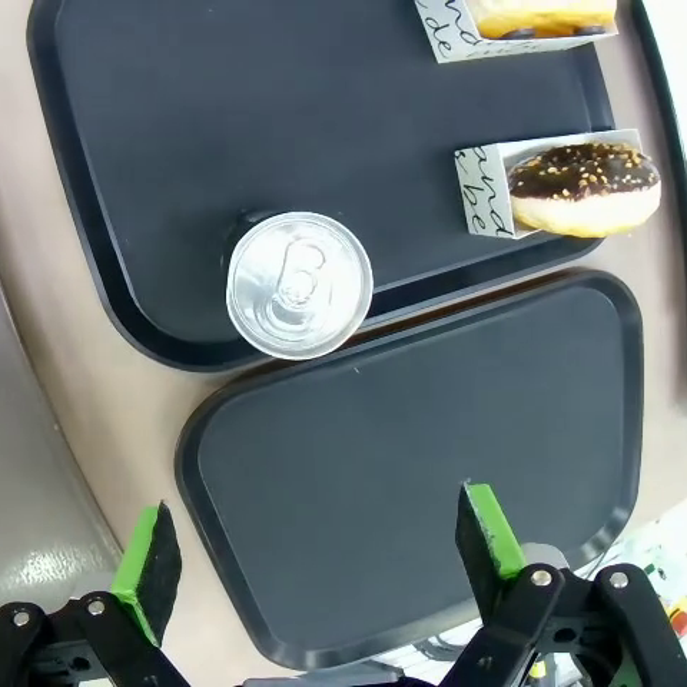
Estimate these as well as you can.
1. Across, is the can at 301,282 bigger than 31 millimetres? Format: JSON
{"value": true}
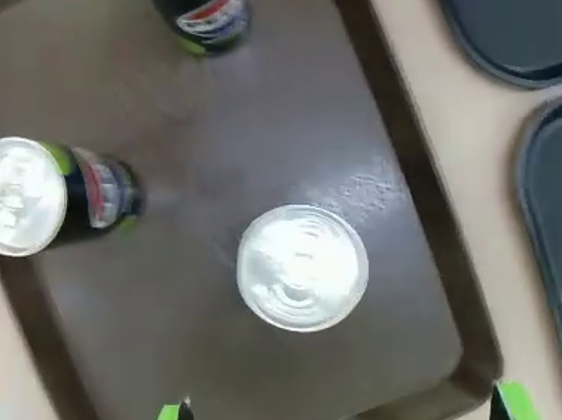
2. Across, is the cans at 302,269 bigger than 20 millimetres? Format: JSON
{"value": true}
